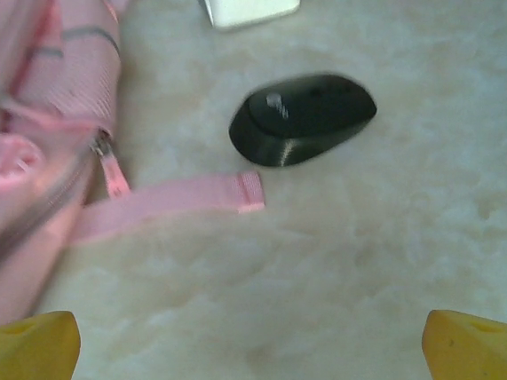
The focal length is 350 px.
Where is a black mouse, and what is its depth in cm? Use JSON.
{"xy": [308, 119], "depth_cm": 20.8}
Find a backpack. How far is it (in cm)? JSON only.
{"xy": [18, 114], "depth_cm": 21.0}
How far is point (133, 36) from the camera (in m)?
0.33
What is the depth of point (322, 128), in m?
0.21
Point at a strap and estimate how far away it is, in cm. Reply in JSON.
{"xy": [170, 202], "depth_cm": 21.8}
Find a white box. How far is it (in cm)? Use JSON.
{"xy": [250, 1], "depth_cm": 29.9}
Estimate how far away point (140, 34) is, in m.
0.33
